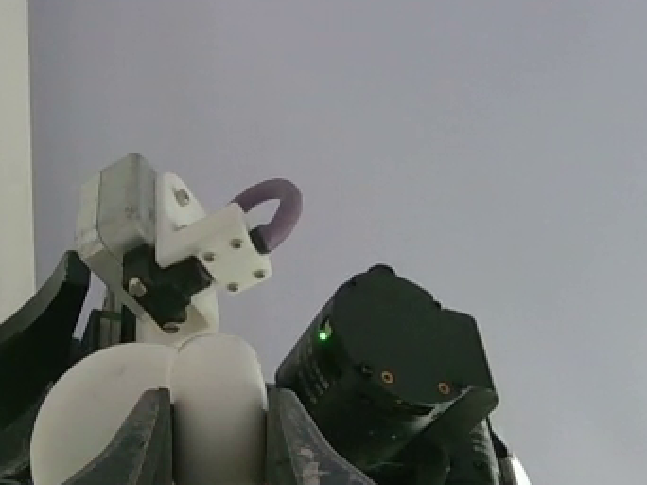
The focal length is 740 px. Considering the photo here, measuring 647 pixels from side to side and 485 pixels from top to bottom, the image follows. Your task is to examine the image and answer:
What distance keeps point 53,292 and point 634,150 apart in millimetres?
701

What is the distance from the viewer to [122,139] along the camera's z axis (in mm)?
739

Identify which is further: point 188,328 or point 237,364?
point 188,328

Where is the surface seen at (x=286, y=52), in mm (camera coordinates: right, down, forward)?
(-38, -187, 749)

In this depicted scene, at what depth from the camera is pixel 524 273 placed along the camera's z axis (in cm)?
83.1

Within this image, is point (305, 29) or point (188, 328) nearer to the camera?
point (188, 328)

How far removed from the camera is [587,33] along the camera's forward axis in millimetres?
789

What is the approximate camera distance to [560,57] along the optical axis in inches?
31.12

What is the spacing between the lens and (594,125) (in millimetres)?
809

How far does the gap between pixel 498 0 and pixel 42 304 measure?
2.039ft

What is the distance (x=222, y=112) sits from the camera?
75.0 centimetres

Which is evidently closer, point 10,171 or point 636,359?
point 10,171

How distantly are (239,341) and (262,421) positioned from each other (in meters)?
0.02

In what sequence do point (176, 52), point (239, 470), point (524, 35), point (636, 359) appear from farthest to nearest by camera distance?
1. point (636, 359)
2. point (524, 35)
3. point (176, 52)
4. point (239, 470)

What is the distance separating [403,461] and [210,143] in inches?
20.54

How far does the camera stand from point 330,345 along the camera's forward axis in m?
0.24

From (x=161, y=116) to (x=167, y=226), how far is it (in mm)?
538

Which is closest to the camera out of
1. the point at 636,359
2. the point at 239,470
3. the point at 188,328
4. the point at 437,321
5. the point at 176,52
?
the point at 239,470

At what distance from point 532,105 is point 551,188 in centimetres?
9.0

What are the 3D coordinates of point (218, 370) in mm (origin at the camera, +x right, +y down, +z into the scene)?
(-21, 25, 144)

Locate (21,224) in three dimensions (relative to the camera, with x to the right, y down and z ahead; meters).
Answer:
(-0.271, -0.017, 0.638)

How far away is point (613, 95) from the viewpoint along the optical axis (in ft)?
2.65

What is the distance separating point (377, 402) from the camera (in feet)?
0.79
